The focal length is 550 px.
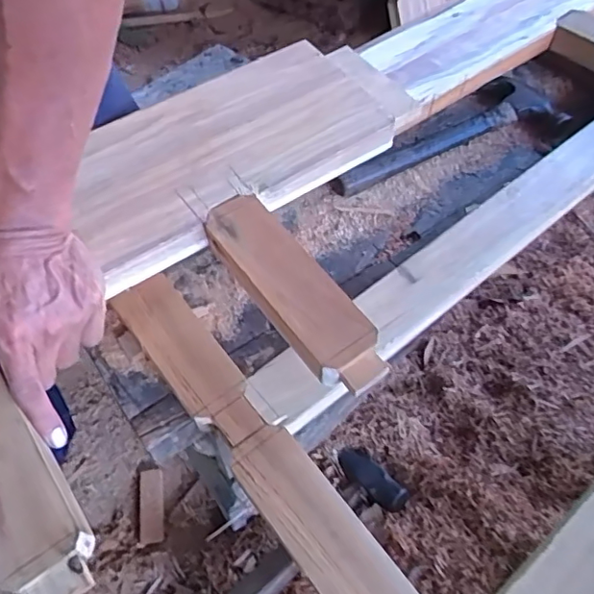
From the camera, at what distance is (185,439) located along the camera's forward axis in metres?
0.477

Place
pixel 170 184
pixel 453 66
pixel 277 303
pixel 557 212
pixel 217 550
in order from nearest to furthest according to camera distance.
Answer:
1. pixel 277 303
2. pixel 170 184
3. pixel 557 212
4. pixel 453 66
5. pixel 217 550

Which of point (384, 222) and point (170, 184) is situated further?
point (384, 222)

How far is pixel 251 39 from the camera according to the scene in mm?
1651

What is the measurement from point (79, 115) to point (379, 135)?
269 mm

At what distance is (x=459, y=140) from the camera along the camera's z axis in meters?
0.624

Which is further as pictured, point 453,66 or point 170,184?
point 453,66

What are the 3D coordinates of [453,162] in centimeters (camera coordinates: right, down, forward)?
(17.5, -15.1, 61.7)

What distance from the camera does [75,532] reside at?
324 millimetres

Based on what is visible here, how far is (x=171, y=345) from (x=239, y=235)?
107 mm

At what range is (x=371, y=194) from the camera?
58.9cm

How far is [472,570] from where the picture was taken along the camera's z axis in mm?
635

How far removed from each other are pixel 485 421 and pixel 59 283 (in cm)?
63.9

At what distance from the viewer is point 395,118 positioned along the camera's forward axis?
0.520 meters

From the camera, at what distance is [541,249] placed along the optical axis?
1101 mm

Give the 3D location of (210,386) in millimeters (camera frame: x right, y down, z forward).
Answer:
(-68, 70, 431)

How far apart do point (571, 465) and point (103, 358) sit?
58.4 centimetres

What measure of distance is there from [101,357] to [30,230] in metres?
0.146

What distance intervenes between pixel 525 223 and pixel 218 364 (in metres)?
0.306

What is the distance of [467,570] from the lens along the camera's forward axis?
0.636 meters

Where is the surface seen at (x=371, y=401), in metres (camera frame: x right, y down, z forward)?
(0.117, 0.164, 0.865)

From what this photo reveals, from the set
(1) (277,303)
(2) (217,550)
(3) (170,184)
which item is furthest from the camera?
(2) (217,550)

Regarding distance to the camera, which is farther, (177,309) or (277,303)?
(177,309)
